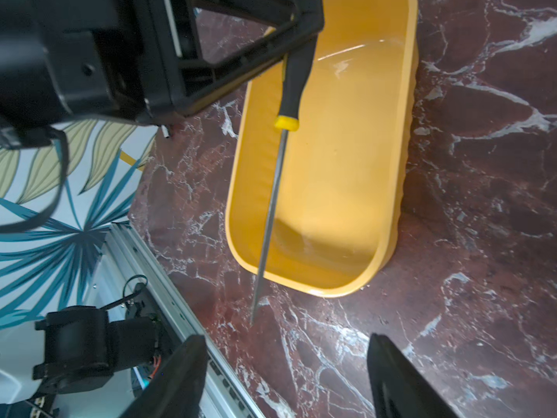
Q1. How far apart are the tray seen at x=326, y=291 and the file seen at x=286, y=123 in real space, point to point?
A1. About 4.5 inches.

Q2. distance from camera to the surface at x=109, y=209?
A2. About 24.1 inches from the camera.

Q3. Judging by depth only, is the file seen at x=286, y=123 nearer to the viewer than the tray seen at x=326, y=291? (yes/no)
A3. yes

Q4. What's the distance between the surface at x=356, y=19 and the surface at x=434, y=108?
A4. About 4.3 inches apart.

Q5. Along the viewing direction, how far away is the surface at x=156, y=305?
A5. I'd say 17.5 inches.

